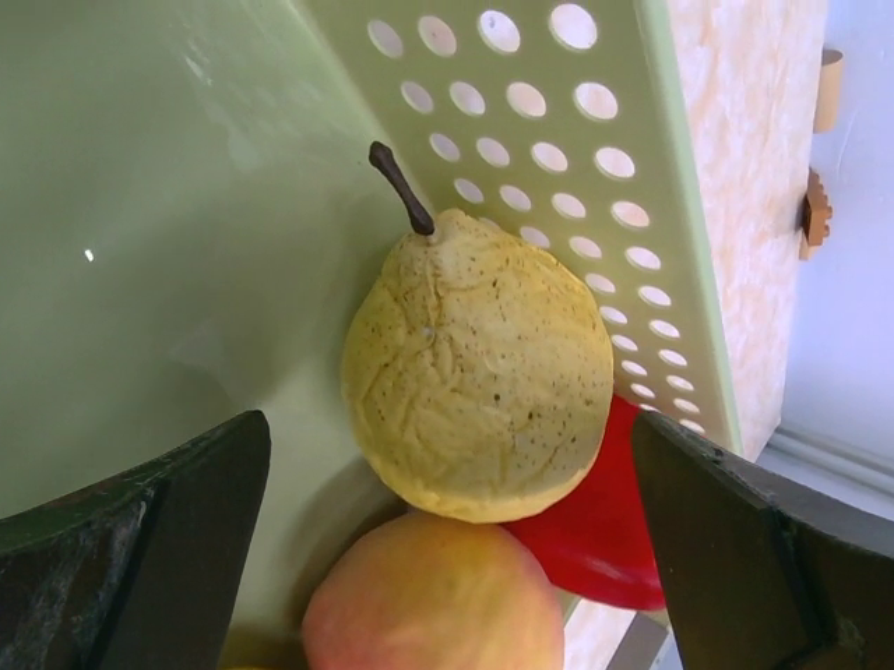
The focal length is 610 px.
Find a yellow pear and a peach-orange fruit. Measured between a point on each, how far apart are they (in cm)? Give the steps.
Yellow pear: pixel (475, 377), depth ≈ 13.3 cm
Peach-orange fruit: pixel (432, 616), depth ≈ 16.0 cm
Gap across the image ≈ 6.6 cm
Depth gap = 16.0 - 13.3 = 2.7 cm
Straight-line distance = √(gap across the image² + depth gap²) = √(6.6² + 2.7²) = 7.1 cm
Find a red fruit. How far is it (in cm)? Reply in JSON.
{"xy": [601, 524], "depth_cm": 18.4}
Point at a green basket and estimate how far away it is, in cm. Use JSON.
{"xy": [542, 154], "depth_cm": 13.7}
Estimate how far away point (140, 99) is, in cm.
11.9
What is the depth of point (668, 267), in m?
0.148
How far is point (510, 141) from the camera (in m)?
0.140
